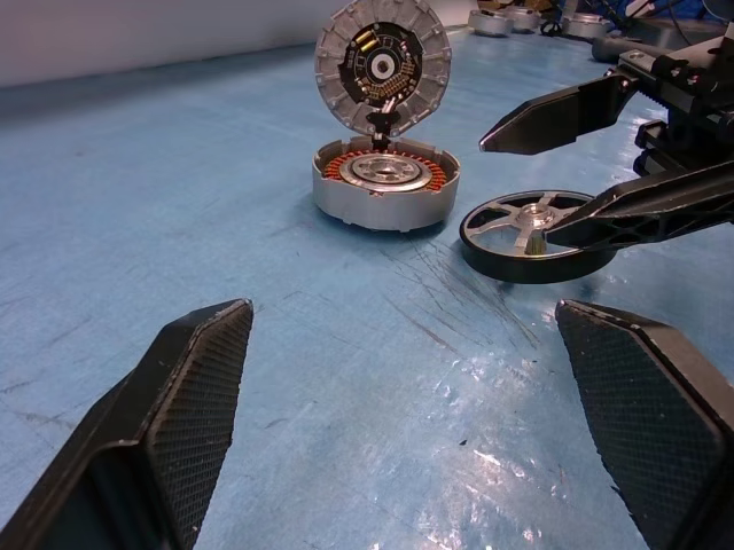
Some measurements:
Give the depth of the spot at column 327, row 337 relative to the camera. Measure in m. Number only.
0.208

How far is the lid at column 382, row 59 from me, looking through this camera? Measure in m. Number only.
0.300

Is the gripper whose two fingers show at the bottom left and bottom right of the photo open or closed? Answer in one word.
Open

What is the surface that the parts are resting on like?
It is a blue, slightly shiny covering with scuffs and scratches.

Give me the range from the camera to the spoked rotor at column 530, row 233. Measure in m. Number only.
0.246

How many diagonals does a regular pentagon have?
Five diagonals

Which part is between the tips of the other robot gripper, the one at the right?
The rim of the spoked wheel

